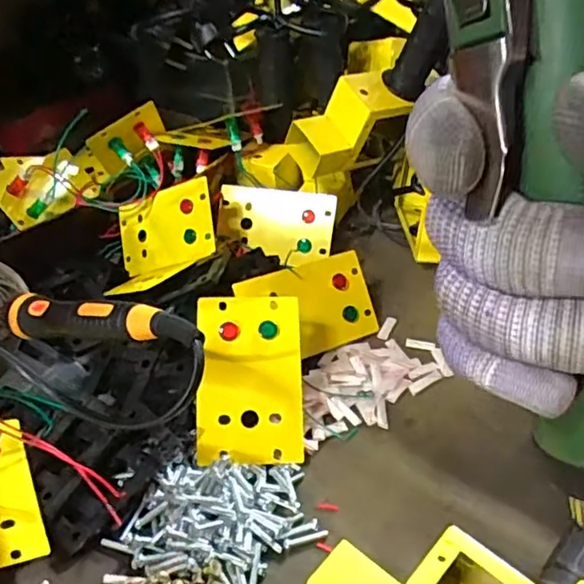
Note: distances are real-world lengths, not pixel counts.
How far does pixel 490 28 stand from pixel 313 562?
25.3 cm

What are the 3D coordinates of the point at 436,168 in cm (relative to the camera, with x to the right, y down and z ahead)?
(3.3, -2.8, 13.8)

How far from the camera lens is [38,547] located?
288mm

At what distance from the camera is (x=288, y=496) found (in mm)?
317

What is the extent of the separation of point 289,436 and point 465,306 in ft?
0.64

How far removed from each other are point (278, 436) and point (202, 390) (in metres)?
0.05

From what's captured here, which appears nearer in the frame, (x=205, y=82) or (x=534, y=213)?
(x=534, y=213)

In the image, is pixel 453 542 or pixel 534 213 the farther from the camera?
pixel 453 542

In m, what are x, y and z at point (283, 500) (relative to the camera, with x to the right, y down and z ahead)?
(-0.004, 0.110, 0.315)

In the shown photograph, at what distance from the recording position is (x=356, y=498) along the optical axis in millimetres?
319

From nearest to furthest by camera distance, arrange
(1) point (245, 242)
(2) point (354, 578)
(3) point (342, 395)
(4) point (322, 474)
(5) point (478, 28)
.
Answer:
(5) point (478, 28)
(2) point (354, 578)
(4) point (322, 474)
(3) point (342, 395)
(1) point (245, 242)

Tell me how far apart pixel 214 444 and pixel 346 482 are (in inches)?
2.97

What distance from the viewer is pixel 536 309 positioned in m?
0.15

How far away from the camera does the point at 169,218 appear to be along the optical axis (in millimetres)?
449

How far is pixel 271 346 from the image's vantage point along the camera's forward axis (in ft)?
1.13

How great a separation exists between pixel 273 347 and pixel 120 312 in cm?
9.9

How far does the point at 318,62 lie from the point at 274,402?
284 mm

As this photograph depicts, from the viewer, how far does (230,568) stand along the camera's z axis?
28.9 cm

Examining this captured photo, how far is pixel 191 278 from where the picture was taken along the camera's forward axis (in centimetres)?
40.7

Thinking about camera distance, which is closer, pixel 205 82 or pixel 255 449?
pixel 255 449

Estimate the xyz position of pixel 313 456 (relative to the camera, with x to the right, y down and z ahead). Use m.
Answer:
(0.012, 0.093, 0.338)

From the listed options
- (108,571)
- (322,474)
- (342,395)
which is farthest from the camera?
(342,395)

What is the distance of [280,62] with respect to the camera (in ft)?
1.55
